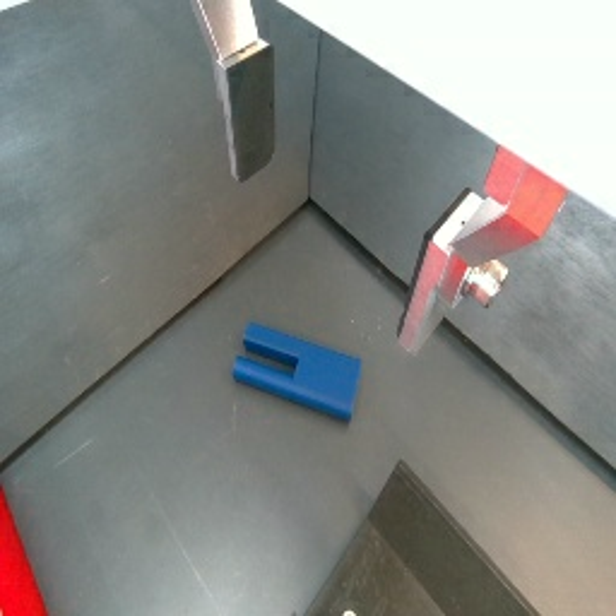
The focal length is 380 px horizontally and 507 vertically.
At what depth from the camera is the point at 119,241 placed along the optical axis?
312 mm

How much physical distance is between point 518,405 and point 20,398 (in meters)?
0.391

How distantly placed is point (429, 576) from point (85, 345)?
0.284 meters

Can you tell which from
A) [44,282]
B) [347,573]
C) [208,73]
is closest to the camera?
[347,573]

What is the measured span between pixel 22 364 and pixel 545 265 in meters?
0.409

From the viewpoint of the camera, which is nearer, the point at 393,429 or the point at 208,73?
the point at 393,429

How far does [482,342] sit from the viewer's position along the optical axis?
0.320m

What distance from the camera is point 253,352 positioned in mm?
325

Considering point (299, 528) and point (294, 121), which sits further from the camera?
point (294, 121)

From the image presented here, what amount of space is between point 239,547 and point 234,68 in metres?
0.224

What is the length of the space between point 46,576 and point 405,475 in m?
0.244

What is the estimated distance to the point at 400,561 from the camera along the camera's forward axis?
24.8cm

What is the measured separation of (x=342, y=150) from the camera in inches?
15.31

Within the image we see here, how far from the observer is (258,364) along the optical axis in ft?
1.014

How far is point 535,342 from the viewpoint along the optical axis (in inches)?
11.83

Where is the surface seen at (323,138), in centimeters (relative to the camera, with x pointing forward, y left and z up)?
(40.1, -2.4, 13.7)

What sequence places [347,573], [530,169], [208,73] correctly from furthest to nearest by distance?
1. [208,73]
2. [347,573]
3. [530,169]

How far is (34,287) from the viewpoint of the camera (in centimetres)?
28.3

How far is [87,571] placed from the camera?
251 millimetres

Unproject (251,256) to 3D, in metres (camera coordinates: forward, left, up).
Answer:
(0.381, 0.050, 0.041)

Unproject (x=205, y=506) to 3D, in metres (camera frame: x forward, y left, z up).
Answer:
(0.271, 0.069, -0.106)

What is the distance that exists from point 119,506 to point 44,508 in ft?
0.176
